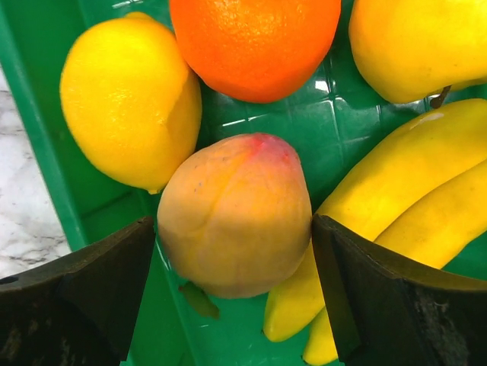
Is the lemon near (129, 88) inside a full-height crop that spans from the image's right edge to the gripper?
no
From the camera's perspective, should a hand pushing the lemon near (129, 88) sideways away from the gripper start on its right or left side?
right
